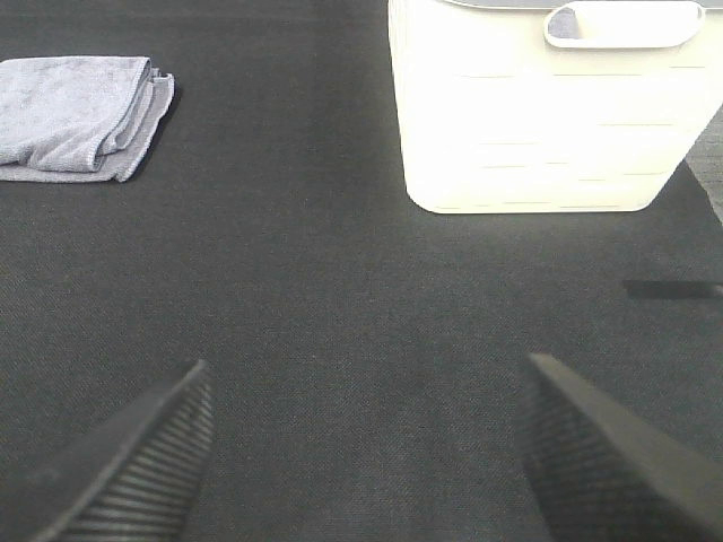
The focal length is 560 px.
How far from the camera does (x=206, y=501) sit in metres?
0.333

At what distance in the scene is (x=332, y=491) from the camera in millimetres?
338

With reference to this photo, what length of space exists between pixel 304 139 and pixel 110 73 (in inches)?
8.27

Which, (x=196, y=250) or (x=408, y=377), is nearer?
(x=408, y=377)

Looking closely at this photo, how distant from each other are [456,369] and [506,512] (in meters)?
0.093

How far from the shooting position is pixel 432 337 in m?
0.408

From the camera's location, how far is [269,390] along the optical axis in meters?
0.379

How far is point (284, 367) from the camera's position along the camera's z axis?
1.281 feet

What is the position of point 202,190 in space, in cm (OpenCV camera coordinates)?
(-14.1, -5.5, 50.3)

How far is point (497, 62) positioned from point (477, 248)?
16.0cm

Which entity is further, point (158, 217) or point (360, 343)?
point (158, 217)

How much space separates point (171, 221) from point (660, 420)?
0.393 m

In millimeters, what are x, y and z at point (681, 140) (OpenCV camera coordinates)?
(231, -80, 413)

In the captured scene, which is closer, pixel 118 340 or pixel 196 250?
pixel 118 340

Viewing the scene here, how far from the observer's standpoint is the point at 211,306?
0.422 m

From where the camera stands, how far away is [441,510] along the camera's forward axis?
1.091 feet

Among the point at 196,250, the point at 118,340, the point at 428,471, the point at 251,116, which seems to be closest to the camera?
the point at 428,471

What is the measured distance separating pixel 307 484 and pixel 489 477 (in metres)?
0.110

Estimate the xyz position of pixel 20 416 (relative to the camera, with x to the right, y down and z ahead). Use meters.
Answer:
(-0.218, 0.105, 0.365)

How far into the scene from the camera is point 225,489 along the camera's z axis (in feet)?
1.108

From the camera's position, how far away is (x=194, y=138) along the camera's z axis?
0.549 m

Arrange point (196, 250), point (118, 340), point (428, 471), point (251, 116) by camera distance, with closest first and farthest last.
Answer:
1. point (428, 471)
2. point (118, 340)
3. point (196, 250)
4. point (251, 116)

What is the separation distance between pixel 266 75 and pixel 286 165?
0.151 meters
